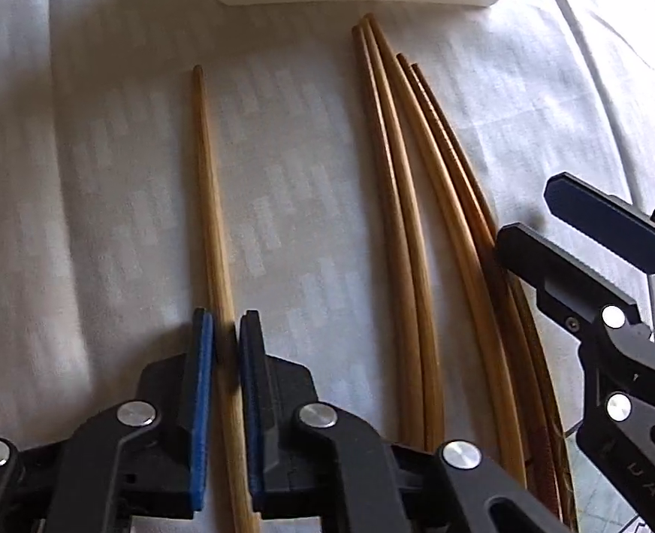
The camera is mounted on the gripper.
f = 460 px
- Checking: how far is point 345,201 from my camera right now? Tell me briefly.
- 5.7 in, roughly.
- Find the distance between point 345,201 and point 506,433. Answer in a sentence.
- They're about 4.0 in apart.
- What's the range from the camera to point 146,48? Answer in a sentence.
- It's roughly 5.1 in from the lens.
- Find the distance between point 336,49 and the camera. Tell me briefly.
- Roughly 5.9 in from the viewpoint.
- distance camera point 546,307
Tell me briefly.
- About 5.4 in from the camera.
